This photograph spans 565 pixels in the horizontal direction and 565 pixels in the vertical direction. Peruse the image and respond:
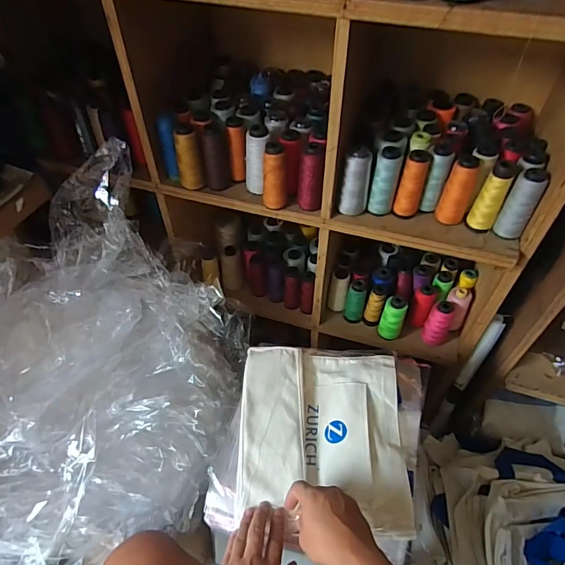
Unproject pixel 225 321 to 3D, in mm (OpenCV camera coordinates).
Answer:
(-109, 76, 776)

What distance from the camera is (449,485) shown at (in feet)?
2.747

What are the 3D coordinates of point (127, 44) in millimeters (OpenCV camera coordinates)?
(-236, -359, 664)

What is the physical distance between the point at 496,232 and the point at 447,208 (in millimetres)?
92

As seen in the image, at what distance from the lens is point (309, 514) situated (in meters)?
0.451

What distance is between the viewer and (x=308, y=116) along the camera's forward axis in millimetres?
778

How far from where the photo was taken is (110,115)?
79.9cm

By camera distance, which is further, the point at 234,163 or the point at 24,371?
the point at 234,163

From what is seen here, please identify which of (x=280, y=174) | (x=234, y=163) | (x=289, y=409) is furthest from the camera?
(x=234, y=163)

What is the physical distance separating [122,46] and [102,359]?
493 mm

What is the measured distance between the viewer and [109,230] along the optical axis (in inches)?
26.02

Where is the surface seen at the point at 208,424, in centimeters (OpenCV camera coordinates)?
(-14.1, 27.1, 76.0)

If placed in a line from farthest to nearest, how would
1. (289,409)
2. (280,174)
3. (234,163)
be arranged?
(234,163) → (280,174) → (289,409)

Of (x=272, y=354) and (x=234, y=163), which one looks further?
(x=234, y=163)

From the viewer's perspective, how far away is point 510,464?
828 millimetres

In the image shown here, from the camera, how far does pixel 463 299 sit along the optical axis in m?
0.895

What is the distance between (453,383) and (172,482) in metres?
0.704

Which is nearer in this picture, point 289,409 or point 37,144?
point 289,409

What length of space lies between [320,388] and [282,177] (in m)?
0.365

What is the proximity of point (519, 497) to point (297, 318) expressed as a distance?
1.954 ft

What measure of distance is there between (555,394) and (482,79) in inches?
25.41

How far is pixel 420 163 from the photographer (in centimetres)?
68.5

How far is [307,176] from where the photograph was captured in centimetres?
72.1
